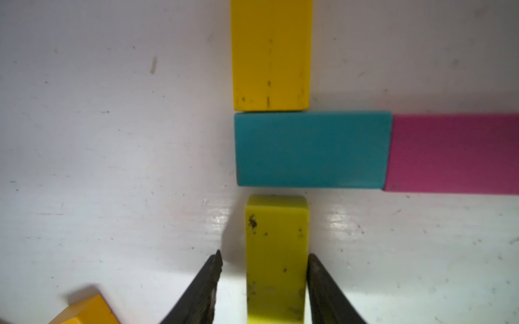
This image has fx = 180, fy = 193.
Which of the magenta block located at (x=454, y=152) and the teal block located at (x=312, y=148) is closer to the fingertips of the robot arm? Tell me briefly.
The teal block is closer.
Which of the lime-yellow block located at (x=276, y=199) and the yellow block located at (x=270, y=56) is closer to the fingertips of the robot arm? Tell me briefly.
The lime-yellow block is closer.
